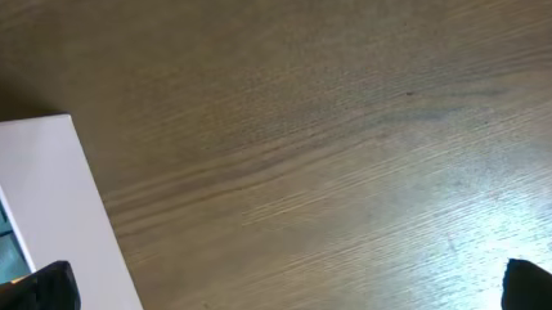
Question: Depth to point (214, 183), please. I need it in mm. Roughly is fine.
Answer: 315 mm

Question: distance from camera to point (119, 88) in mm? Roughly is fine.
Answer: 302 mm

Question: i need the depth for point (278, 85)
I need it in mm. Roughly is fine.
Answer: 306 mm

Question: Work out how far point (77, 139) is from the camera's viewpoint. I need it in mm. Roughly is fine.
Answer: 305 mm

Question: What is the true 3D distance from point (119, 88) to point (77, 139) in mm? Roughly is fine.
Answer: 48 mm

